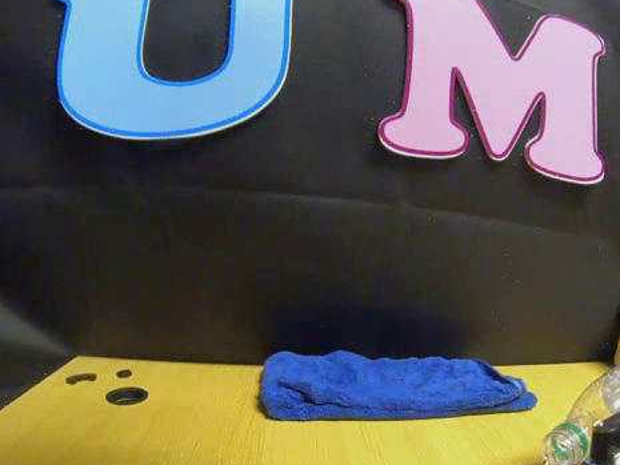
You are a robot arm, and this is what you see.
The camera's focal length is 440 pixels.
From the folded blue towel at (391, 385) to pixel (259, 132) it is 15.2 inches.
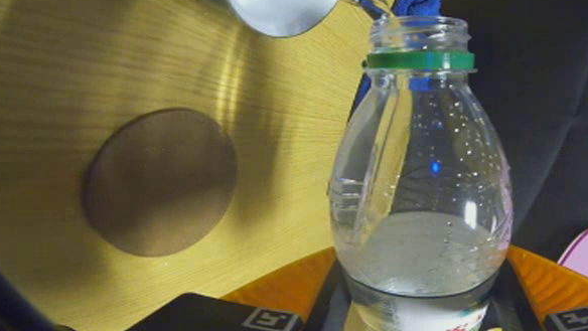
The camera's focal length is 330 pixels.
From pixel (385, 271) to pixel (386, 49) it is 3.1 inches.
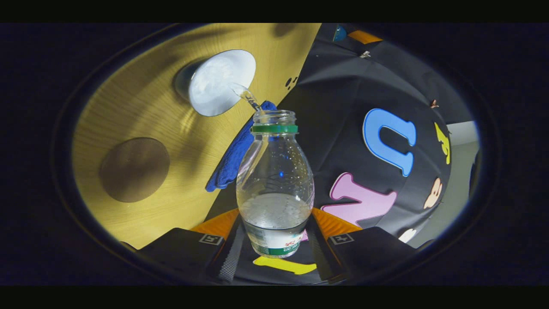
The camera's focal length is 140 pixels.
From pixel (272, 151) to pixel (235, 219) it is 3.1 inches.
